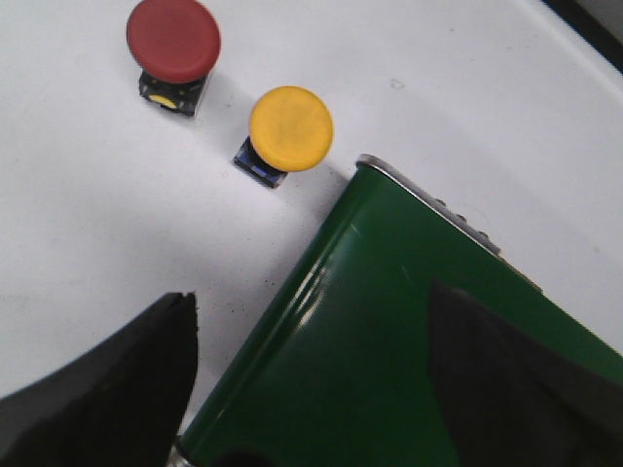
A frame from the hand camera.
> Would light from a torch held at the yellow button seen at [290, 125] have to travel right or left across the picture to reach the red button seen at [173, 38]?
left
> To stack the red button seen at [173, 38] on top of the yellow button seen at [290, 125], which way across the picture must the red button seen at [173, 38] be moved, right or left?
right
